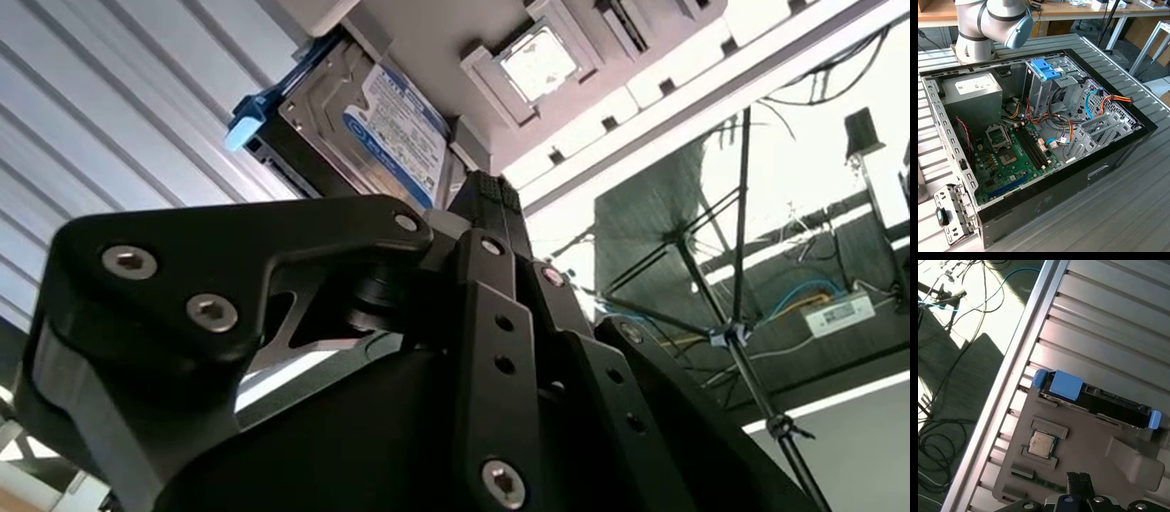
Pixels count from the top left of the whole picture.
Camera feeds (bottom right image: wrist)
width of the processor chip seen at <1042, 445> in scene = 3.4 cm.
